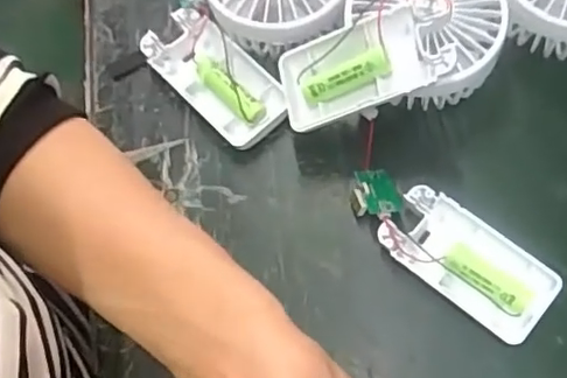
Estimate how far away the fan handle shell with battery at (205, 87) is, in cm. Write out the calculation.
Edge pixels: (149, 30), (262, 140)
True span ≈ 9.1 cm
Span in pixels = √((262 − 149)² + (140 − 30)²) = 158 px
Focal length ≈ 650 px
Distance from the camera = focal length × true span ÷ span in pixels = 650 × 9.1 ÷ 158 = 37.4 cm
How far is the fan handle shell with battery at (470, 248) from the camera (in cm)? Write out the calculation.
Edge pixels: (355, 179), (542, 318)
True span ≈ 12.5 cm
Span in pixels = √((542 − 355)² + (318 − 179)²) = 233 px
Distance from the camera = focal length × true span ÷ span in pixels = 650 × 12.5 ÷ 233 = 34.9 cm
